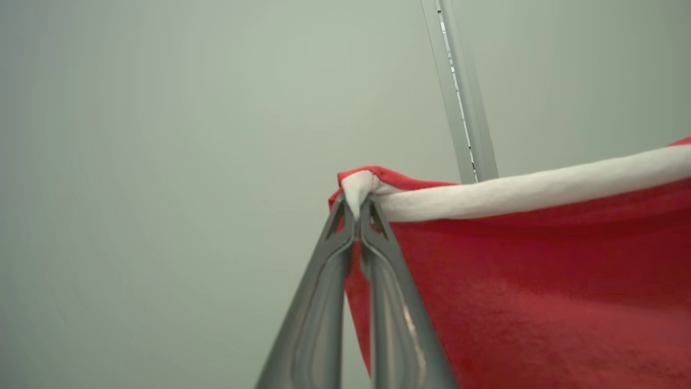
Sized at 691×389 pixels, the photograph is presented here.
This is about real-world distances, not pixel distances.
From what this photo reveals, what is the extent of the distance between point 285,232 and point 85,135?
41.2cm

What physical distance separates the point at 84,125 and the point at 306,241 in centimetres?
46.6

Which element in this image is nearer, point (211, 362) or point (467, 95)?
point (211, 362)

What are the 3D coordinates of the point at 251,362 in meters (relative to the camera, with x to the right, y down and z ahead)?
(-0.164, 0.311, 0.458)

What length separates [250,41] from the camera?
0.500 metres

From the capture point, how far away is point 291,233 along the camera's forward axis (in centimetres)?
48.2

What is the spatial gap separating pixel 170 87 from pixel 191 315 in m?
0.418

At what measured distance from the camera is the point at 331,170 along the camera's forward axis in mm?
495

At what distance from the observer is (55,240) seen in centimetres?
45.2

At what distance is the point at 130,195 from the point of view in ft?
1.537

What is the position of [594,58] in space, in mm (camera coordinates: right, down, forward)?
(525, -271, 527)

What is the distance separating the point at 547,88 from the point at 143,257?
0.838m

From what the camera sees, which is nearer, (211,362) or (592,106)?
(211,362)

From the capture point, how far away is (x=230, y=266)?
1.540ft

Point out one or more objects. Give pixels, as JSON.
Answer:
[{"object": "red garment", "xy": [540, 292]}]

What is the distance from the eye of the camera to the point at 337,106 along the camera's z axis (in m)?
0.504

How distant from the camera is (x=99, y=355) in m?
0.442

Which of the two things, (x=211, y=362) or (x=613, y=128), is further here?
(x=613, y=128)
